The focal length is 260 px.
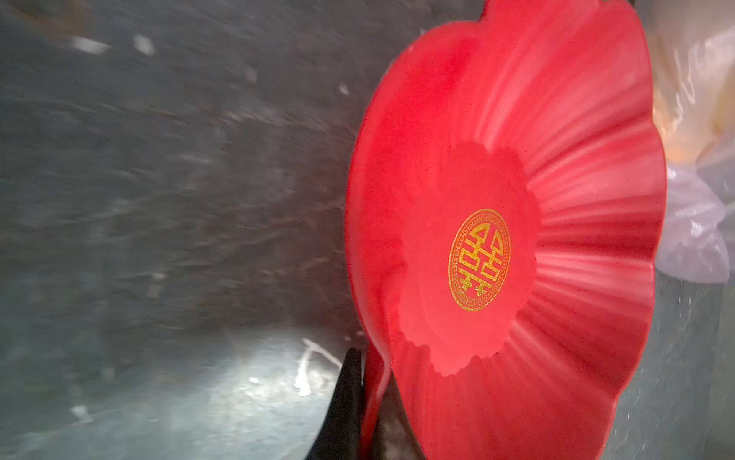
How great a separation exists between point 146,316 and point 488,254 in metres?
0.171

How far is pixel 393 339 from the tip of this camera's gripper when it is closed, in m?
0.036

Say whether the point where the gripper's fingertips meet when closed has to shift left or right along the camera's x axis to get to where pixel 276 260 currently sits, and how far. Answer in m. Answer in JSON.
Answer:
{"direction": "left", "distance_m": 0.038}

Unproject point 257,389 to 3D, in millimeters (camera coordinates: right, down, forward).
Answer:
(-47, 69, 111)

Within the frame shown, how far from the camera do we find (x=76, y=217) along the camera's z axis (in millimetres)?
83

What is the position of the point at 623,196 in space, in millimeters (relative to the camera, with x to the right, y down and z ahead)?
(173, -14, 174)

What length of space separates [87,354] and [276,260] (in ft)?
0.214

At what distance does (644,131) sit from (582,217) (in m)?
0.059

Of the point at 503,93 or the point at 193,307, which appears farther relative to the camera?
the point at 503,93

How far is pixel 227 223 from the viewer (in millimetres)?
102

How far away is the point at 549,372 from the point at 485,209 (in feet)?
0.379

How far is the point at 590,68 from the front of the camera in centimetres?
14.1

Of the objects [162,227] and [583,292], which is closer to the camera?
[162,227]

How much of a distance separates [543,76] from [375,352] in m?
0.152

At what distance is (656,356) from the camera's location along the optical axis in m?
0.324

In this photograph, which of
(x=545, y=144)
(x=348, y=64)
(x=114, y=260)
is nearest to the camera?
(x=114, y=260)

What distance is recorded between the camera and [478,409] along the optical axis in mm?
154

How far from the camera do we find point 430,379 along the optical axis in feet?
0.471

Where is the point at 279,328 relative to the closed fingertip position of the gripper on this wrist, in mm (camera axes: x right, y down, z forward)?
(-38, -5, 20)

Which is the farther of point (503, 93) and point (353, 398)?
point (503, 93)

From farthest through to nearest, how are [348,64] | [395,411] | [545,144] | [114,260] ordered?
[545,144], [348,64], [114,260], [395,411]

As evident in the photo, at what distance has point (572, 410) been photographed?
0.161 metres

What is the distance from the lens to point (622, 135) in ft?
0.534

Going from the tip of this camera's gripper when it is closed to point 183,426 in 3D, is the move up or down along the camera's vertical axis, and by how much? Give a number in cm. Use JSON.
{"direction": "down", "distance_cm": 2.4}

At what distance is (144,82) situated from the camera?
0.290 feet

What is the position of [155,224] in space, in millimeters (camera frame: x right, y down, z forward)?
(-76, 2, 92)

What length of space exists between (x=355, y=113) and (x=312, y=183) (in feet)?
0.125
